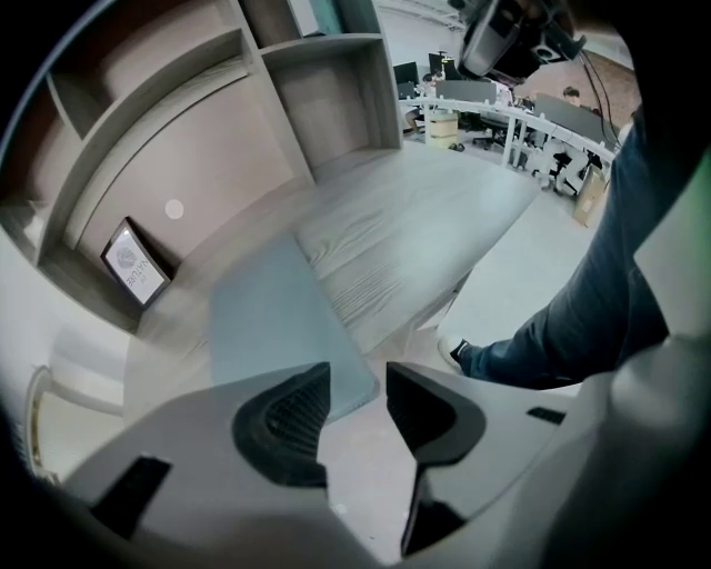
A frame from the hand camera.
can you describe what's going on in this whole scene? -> a gripper with black fingers is held over a wooden desk with shelving and a grey-blue mat on it. a person's leg in dark trousers is on the right, and an office with desks and chairs is in the background.
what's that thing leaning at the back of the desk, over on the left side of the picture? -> it's a dark-framed picture with a white background and some print on it.
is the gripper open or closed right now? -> it's open, with a gap between the two black fingers.
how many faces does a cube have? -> a cube has six faces.
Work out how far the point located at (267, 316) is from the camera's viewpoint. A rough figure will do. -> 16cm
